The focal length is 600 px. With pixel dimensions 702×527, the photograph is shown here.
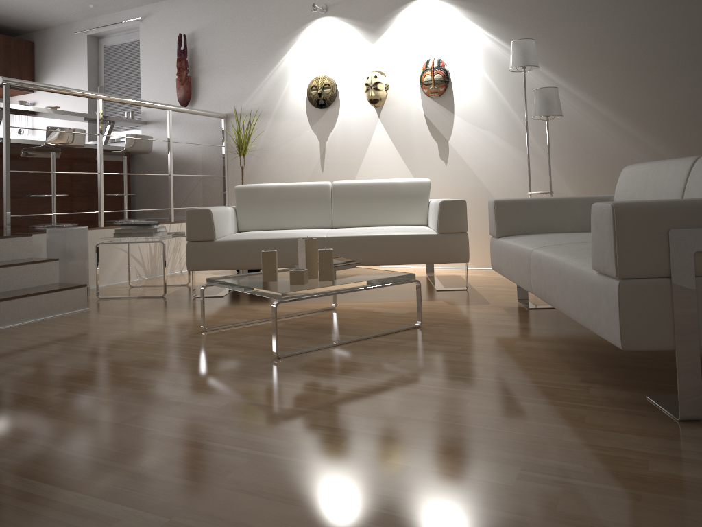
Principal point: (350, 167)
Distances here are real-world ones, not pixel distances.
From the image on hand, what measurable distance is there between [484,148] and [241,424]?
3.57 metres

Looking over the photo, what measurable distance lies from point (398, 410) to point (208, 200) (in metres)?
4.70

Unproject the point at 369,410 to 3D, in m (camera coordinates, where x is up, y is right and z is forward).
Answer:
(-0.70, 0.05, 1.74)

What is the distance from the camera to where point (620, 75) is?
4.40 meters

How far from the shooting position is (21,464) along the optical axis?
1454mm

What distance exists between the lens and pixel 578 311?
189 cm

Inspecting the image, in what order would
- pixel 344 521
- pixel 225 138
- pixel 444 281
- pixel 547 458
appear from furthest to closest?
pixel 225 138
pixel 444 281
pixel 547 458
pixel 344 521

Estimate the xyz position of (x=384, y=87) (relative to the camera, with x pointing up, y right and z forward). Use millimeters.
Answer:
(691, 294, 5200)

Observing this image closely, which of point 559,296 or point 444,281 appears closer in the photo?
point 559,296

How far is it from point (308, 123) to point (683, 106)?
3062 mm

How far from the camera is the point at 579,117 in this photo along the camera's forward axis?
4.52 m

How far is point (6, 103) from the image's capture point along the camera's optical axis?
401 cm

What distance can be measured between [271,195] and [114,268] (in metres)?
1.43

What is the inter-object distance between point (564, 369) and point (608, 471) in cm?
78

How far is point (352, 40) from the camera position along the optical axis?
5.42 metres

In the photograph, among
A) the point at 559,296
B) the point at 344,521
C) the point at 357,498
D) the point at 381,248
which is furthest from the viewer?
the point at 381,248

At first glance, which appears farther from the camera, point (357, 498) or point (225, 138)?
point (225, 138)

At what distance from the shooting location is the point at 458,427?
1.59 metres

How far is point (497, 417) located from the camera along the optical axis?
165 centimetres

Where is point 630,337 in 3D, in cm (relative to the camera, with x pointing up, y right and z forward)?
(-45, 74, 158)

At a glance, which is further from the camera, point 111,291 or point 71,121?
point 71,121

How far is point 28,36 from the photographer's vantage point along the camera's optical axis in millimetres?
7521

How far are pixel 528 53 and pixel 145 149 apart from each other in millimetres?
3805
